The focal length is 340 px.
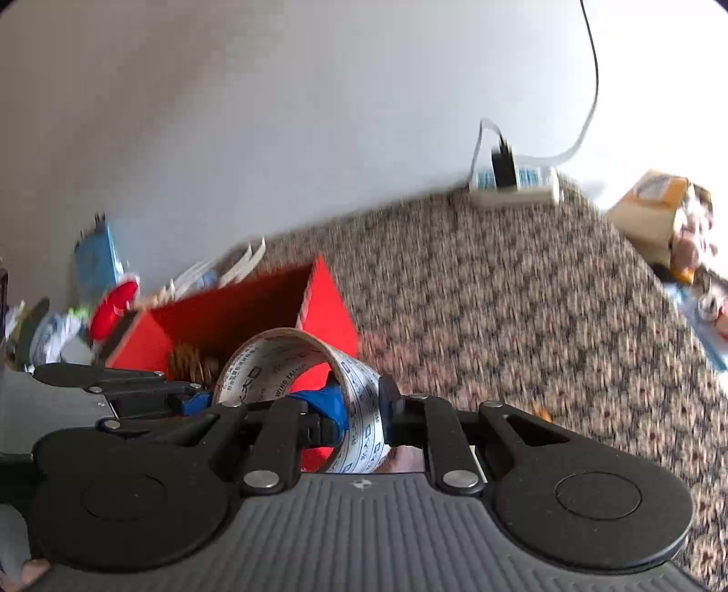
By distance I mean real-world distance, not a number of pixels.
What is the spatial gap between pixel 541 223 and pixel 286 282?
1.361 feet

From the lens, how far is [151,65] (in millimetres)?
545

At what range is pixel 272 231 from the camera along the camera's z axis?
2.616 ft

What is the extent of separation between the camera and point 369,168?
69.6 cm

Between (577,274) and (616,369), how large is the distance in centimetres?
16.1

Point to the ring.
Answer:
(291, 360)

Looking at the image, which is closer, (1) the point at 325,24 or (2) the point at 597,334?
(2) the point at 597,334

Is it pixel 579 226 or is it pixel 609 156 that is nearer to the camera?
pixel 579 226

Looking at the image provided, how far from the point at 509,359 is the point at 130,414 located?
335 mm

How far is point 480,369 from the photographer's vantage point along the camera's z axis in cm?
33.5

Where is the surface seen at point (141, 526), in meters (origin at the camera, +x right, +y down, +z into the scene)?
(-0.036, 0.037, 0.036)

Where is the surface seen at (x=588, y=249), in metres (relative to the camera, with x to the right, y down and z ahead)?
(0.327, -0.071, 0.417)

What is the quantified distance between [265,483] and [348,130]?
0.710 m

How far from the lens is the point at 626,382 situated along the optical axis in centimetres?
25.2

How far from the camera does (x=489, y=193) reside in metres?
0.577

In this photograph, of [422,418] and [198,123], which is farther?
[198,123]

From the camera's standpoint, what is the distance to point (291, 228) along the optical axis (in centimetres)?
79.0

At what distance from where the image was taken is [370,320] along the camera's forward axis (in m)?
0.457
